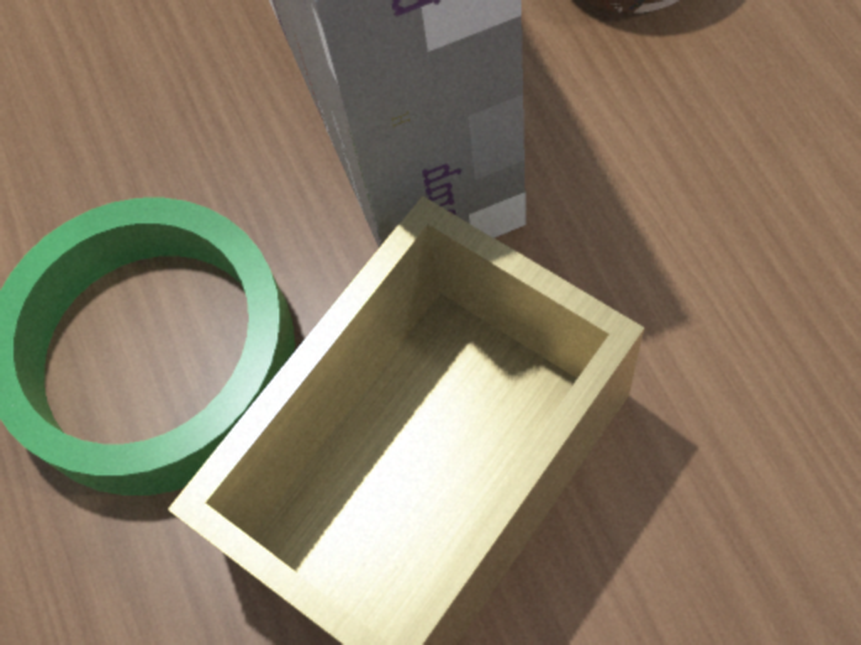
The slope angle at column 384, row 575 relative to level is 0°.
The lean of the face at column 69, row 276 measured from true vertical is 0°.
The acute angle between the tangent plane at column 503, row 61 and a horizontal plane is 90°.
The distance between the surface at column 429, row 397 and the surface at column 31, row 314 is 13.4 cm.
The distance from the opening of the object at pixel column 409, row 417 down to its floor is 4.8 cm.
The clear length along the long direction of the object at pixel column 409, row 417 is 10.0 cm.
